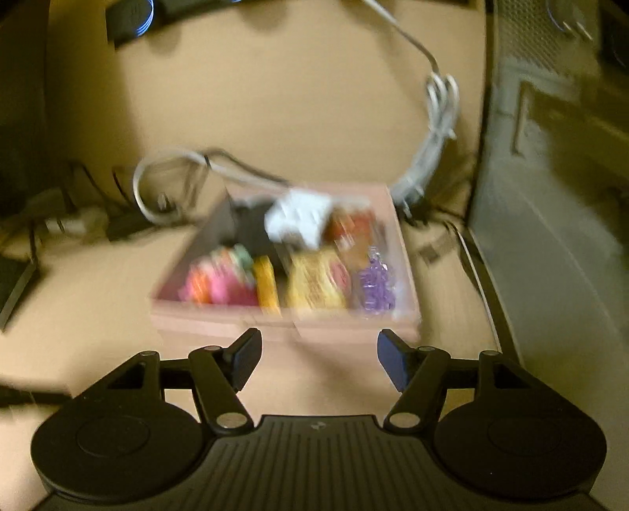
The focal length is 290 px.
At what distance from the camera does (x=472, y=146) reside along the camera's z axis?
0.311 m

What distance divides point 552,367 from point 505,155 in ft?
0.670

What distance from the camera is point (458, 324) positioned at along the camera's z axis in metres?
0.247

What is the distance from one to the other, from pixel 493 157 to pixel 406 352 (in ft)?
0.801

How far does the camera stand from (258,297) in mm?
237

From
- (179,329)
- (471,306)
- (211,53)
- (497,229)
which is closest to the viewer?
(179,329)

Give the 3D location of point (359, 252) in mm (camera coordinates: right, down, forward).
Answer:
(37, -10, 256)

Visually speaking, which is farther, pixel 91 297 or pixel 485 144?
pixel 91 297

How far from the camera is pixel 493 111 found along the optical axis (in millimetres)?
216

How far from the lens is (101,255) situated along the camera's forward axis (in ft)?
1.215

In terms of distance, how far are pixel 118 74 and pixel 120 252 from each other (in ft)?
0.947

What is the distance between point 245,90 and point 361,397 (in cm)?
36.7

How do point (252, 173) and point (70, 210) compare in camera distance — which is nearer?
point (252, 173)

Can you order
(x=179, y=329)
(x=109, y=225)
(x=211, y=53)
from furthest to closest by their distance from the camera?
1. (x=109, y=225)
2. (x=211, y=53)
3. (x=179, y=329)

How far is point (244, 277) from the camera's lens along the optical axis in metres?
0.228

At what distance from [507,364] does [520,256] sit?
0.154m

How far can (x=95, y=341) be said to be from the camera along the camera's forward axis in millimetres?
246

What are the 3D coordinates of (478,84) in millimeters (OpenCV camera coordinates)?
(194, -217, 265)

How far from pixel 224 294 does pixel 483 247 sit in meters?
0.240

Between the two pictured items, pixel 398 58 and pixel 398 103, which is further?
pixel 398 103

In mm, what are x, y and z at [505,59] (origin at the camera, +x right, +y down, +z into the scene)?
(173, -188, 177)

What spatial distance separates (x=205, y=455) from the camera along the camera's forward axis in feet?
0.148

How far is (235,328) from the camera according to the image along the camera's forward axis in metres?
0.190
